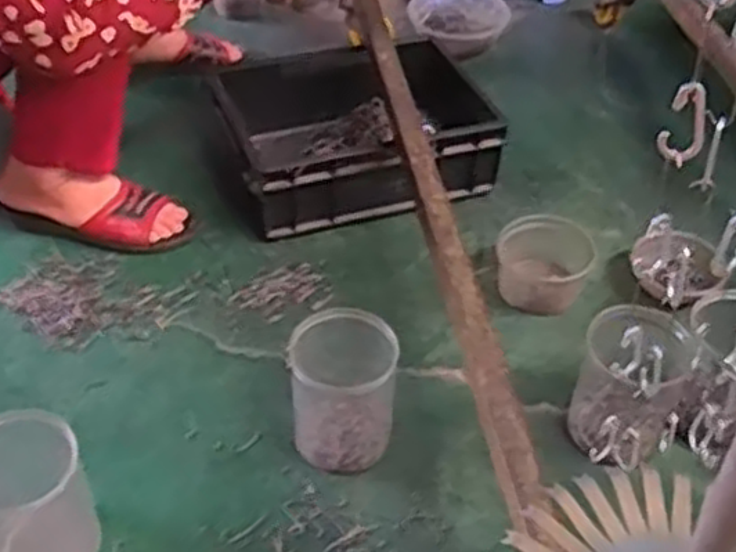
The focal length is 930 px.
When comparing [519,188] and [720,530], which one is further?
[519,188]

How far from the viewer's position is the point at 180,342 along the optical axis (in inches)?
42.01

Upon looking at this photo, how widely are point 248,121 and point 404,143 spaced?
0.986ft

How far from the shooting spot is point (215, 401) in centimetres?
99.6

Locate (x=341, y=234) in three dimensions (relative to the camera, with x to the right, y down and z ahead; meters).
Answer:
(-0.034, -0.053, 1.202)

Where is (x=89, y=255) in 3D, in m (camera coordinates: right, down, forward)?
(-0.343, -0.025, 1.159)

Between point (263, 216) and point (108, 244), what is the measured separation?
0.19 m

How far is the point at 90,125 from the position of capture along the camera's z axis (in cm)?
111.4

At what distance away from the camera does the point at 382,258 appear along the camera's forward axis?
117.0 cm

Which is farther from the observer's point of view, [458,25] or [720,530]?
[458,25]

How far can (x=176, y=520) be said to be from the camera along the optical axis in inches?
34.84

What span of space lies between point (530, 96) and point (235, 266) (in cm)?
56.3

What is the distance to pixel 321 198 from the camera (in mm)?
1168

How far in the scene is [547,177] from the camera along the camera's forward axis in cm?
121.2

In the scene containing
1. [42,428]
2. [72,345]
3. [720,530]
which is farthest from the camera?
[72,345]

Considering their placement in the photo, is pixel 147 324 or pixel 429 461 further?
pixel 147 324

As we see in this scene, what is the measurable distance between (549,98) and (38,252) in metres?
0.78

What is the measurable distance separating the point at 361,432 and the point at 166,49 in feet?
2.45

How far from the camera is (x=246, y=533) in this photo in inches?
34.37

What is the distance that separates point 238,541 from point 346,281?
38.6cm

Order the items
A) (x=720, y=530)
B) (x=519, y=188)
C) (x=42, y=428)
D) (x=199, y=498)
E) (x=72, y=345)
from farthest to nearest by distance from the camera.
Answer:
(x=519, y=188), (x=72, y=345), (x=199, y=498), (x=42, y=428), (x=720, y=530)

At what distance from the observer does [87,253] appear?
116.0 centimetres

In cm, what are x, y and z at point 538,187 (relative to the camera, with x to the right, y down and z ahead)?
(22.5, -11.6, 121.3)
